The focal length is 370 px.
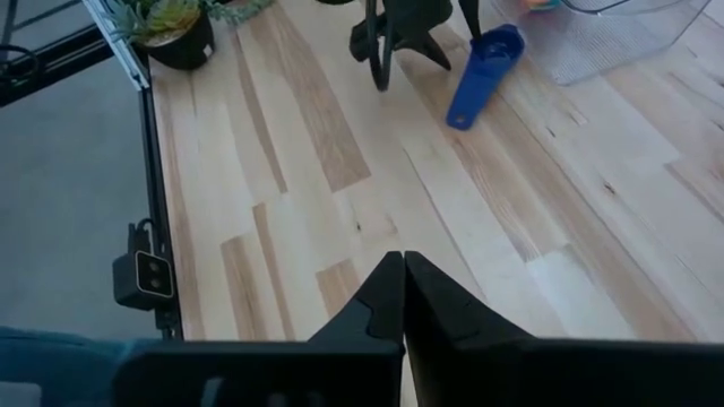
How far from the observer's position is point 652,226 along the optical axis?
31.0 centimetres

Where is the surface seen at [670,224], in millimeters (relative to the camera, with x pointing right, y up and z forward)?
(257, -15, 308)

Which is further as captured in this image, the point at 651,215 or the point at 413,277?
the point at 651,215

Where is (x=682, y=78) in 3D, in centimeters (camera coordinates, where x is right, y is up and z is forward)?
(31.6, 12.8, 36.3)

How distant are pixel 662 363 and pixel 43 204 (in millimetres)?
2386

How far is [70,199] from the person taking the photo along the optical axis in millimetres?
1763

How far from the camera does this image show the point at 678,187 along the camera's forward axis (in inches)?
12.58

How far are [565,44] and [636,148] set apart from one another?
0.148 metres

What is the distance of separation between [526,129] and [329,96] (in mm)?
228

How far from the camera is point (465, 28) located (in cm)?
45.0

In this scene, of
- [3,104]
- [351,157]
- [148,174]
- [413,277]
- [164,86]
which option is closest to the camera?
[413,277]

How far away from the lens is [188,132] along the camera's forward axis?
0.471 m

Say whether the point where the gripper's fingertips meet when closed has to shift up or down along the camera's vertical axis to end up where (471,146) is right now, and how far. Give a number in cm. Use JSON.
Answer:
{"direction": "up", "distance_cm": 8.1}

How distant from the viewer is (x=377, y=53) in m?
0.377

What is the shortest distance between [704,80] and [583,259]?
0.752 ft

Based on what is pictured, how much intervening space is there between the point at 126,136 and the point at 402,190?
1976 mm

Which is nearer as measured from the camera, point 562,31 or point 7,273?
point 562,31

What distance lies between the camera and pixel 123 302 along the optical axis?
32.7 cm

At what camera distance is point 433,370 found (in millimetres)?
72

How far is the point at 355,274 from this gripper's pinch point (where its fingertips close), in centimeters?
24.1

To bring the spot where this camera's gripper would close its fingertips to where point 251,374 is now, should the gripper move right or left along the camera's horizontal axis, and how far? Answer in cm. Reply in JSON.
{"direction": "left", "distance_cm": 2.1}

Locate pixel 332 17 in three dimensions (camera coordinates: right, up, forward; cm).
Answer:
(-4.9, 26.5, 51.2)

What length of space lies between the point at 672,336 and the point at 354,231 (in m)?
0.269

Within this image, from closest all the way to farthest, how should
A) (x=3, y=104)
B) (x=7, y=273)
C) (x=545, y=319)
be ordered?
(x=545, y=319), (x=3, y=104), (x=7, y=273)

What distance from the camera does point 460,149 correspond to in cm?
37.9

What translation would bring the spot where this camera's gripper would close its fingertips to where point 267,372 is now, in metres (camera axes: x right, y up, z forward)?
(-0.020, 0.003, -0.075)

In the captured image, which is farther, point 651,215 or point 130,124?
point 130,124
